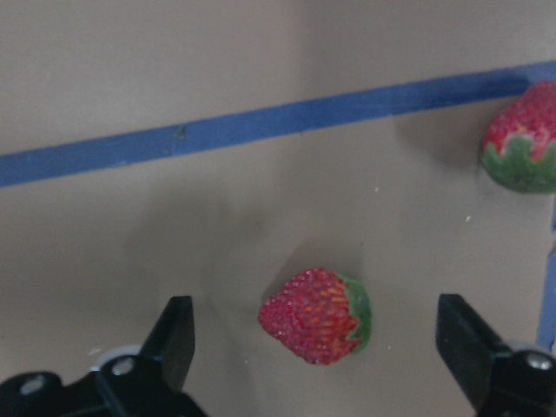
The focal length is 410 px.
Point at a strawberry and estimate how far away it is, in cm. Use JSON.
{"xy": [319, 316], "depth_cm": 13.0}
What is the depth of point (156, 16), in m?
0.115
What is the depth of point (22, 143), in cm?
12.2
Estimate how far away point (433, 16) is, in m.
0.125
